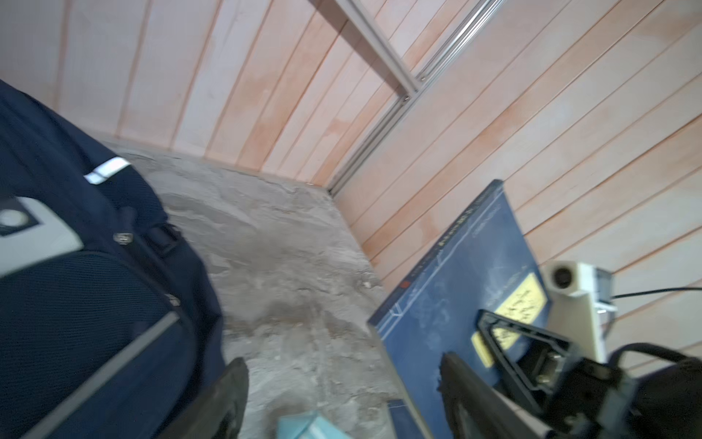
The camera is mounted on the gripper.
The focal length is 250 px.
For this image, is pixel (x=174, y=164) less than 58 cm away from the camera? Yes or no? yes
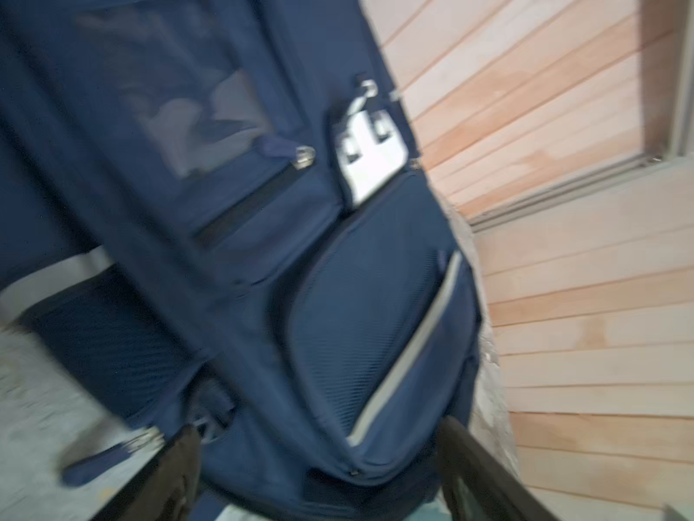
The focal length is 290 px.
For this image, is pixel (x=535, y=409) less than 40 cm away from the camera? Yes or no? no
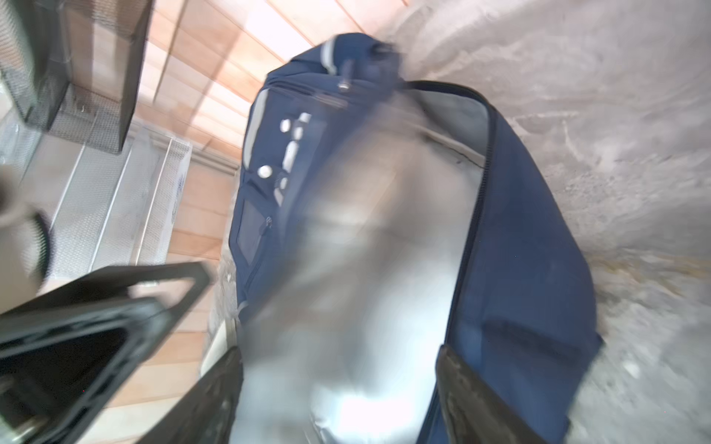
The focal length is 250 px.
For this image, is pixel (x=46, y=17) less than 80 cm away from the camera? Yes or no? yes
